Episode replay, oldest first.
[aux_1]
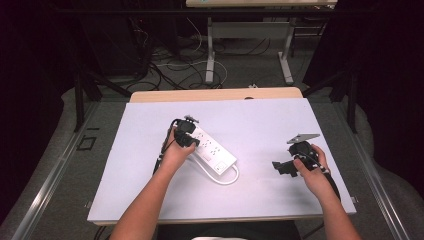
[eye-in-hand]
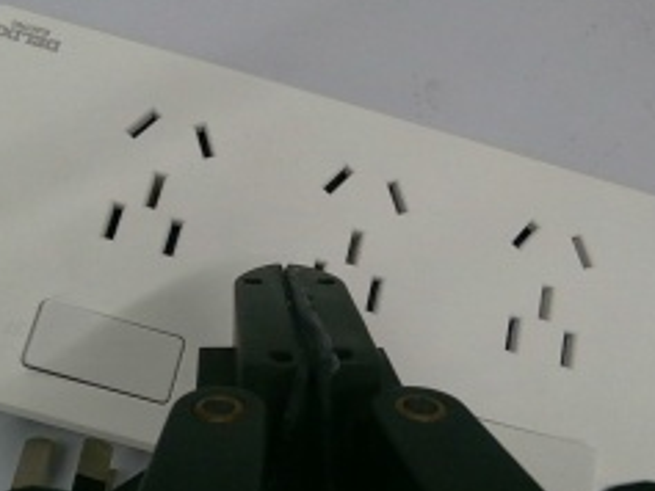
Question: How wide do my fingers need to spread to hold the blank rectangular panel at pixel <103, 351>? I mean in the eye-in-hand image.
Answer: about 14 mm

